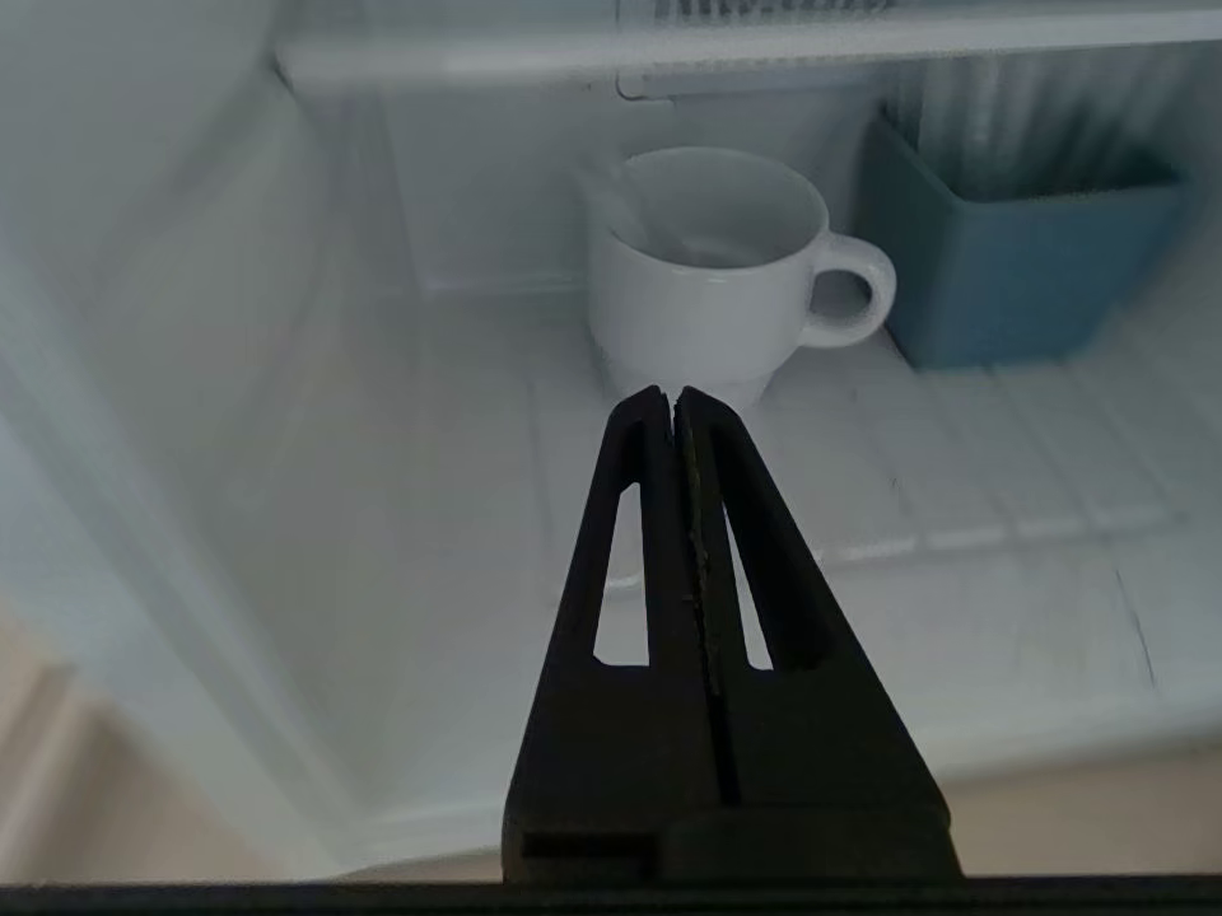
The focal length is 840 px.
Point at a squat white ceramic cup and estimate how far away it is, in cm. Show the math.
Pixel: (705, 319)
Edge pixels: (589, 262), (892, 298)
Span in pixels = √((892 - 589)² + (298 - 262)²) = 305 px
Actual span ≈ 10.3 cm
Distance from the camera = focal length · actual span / span in pixels = 840 · 10.3 / 305 = 28.4 cm
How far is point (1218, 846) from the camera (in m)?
0.26
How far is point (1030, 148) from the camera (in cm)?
28.3
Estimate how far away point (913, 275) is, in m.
0.30
